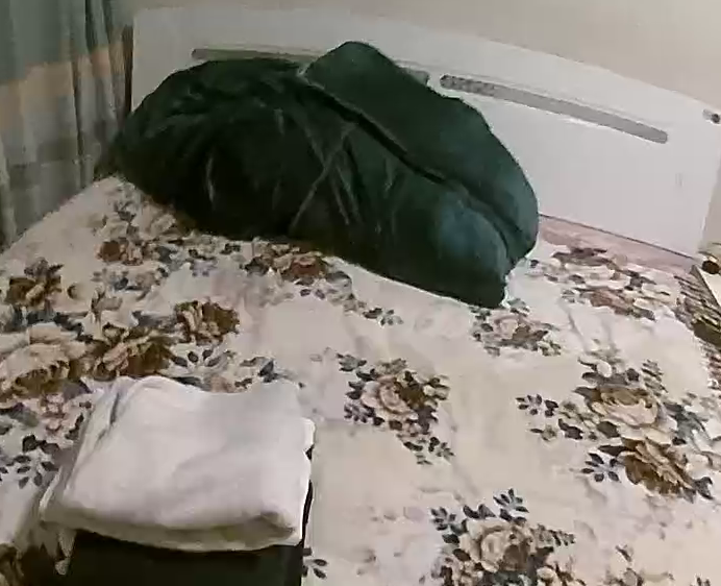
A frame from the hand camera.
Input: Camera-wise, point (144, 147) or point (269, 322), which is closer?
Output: That's point (269, 322).
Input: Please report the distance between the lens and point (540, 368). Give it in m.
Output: Close to 1.19 m.
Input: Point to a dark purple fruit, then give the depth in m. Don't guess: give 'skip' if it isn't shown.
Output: skip
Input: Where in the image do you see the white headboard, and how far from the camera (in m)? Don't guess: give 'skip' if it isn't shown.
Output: (593, 125), 1.78 m
